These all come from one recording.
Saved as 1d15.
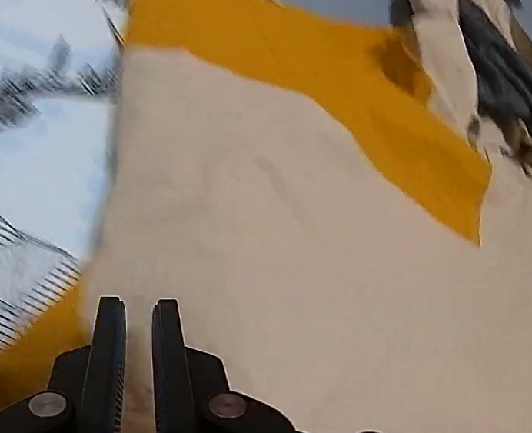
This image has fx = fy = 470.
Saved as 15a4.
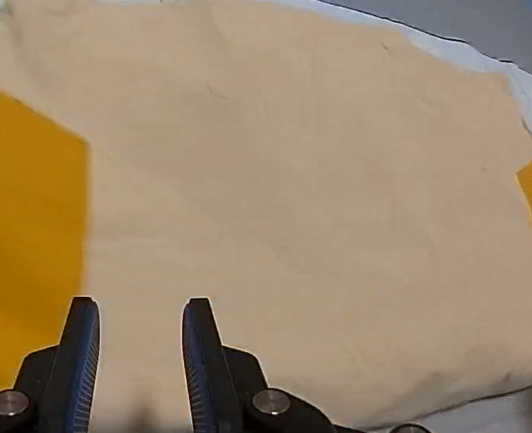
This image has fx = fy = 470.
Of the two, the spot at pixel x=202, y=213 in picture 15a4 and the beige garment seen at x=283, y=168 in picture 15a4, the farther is the beige garment seen at x=283, y=168 in picture 15a4.
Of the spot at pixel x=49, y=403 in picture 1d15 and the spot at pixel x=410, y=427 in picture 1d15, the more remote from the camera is the spot at pixel x=410, y=427 in picture 1d15.
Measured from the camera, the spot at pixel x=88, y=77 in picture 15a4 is 344 millimetres away.
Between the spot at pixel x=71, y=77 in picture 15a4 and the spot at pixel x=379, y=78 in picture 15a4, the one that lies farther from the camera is the spot at pixel x=379, y=78 in picture 15a4.
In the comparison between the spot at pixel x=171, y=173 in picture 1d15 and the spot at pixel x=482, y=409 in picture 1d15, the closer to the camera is the spot at pixel x=171, y=173 in picture 1d15.
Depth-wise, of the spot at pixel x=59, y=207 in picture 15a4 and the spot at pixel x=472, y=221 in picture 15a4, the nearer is the spot at pixel x=59, y=207 in picture 15a4.
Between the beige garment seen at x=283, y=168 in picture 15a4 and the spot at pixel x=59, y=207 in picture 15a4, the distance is 185 millimetres.
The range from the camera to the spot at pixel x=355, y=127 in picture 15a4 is 462 millimetres.
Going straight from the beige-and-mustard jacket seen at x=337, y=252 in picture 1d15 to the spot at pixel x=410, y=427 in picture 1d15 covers 109 millimetres.
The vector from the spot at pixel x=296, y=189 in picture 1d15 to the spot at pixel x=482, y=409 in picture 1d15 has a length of 199 millimetres.
